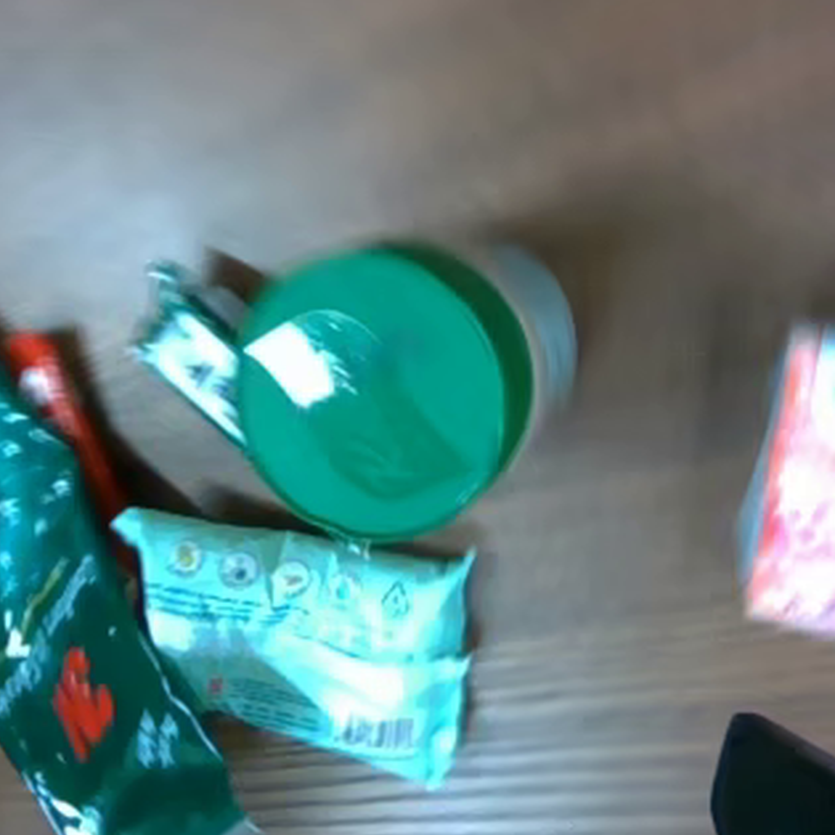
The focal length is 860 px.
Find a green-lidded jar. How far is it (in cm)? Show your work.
Location: (409, 337)
Endpoints: (405, 242), (405, 536)
Size in pixels = 536 - 242 = 294 px
Physical size ≈ 6.5 cm
Distance = focal length × physical size / size in pixels = 860 × 6.5 / 294 = 19.0 cm
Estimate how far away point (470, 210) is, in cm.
25.4
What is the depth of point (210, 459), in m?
0.318
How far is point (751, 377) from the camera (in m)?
0.231
